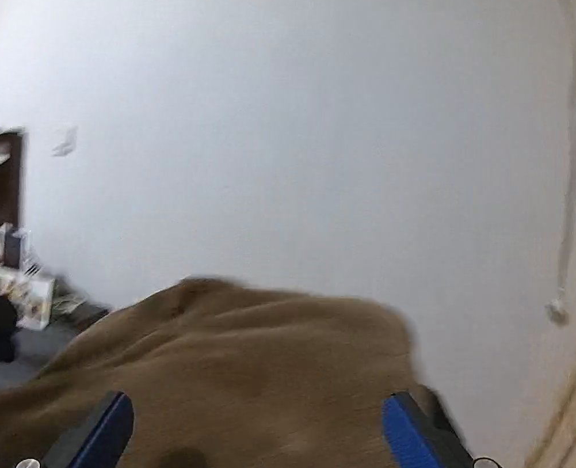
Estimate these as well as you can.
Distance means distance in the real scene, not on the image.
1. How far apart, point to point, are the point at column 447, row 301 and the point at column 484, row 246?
17.5 centimetres
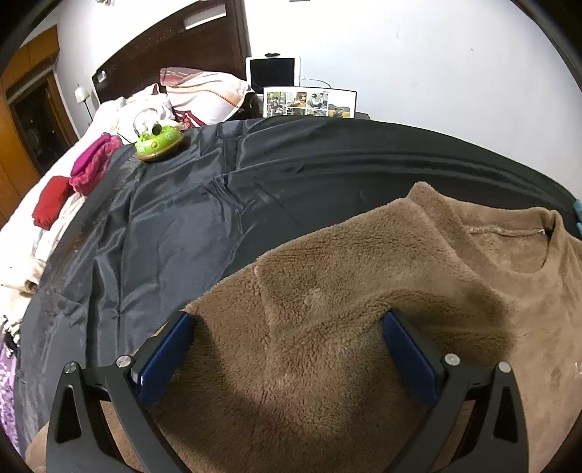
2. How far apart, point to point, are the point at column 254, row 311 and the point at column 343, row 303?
4.1 centimetres
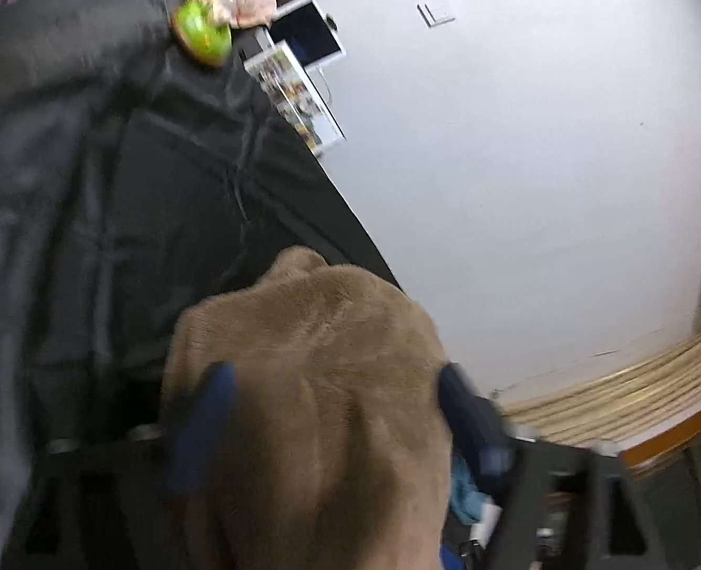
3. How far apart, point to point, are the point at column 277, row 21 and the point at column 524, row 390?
176.0 centimetres
